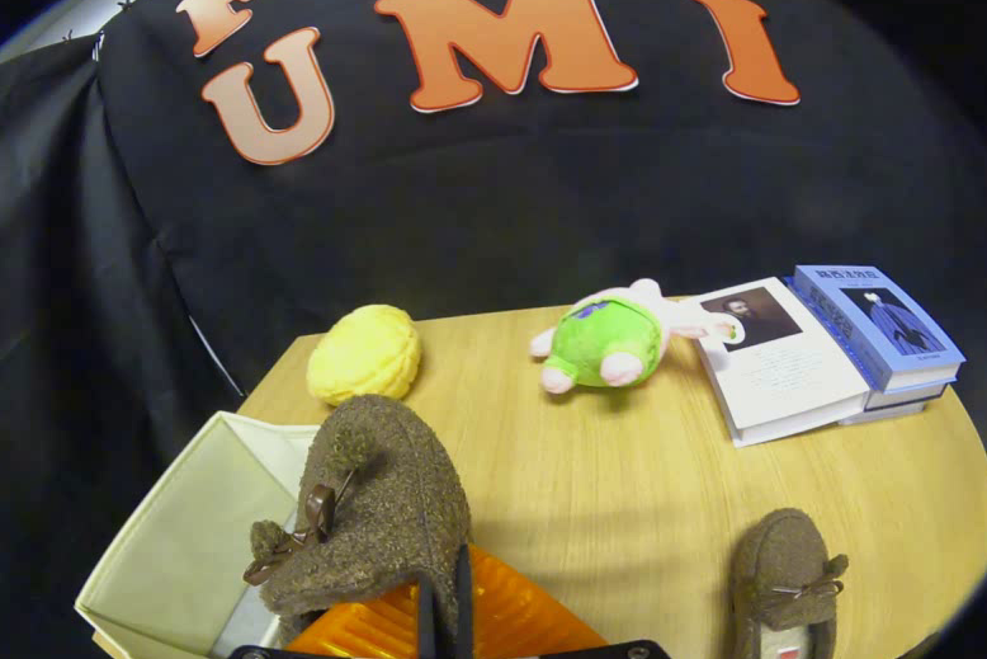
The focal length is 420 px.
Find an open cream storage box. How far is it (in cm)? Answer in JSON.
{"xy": [170, 563], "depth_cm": 28.0}
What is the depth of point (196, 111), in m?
0.60
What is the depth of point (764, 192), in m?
0.47
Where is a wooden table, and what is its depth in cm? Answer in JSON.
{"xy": [640, 499], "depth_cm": 34.5}
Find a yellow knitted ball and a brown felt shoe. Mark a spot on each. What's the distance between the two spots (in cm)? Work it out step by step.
Yellow knitted ball: at (364, 353), depth ~ 51.4 cm
Brown felt shoe: at (373, 512), depth ~ 12.9 cm
Gap in the image plane ~ 11.6 cm
Depth gap = 51.4 - 12.9 = 38.5 cm
Distance = sqrt(gap in the image plane**2 + depth gap**2) = sqrt(11.6**2 + 38.5**2) = 40.2 cm
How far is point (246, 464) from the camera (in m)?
0.37
